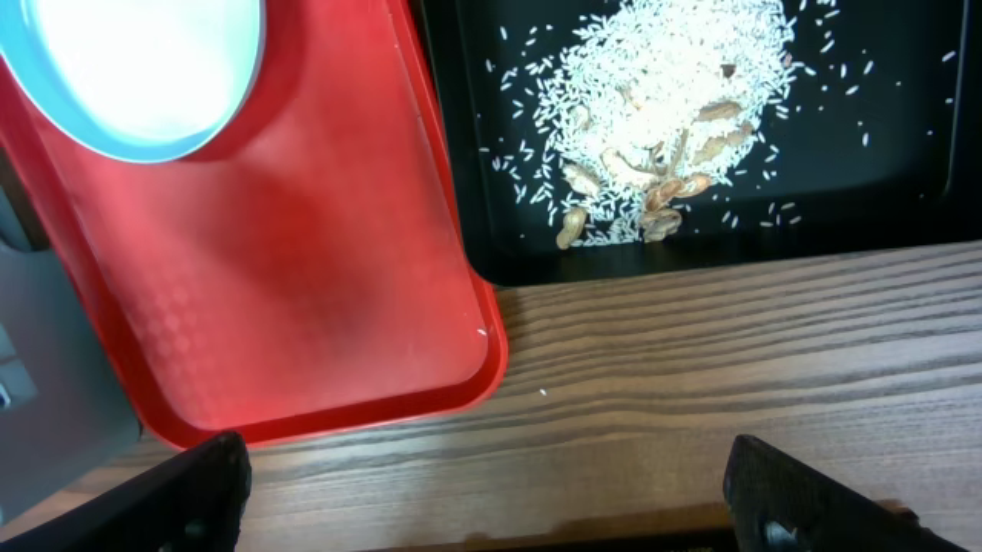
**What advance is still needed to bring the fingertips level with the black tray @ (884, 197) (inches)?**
7.4 inches

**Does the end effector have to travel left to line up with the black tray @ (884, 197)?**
no

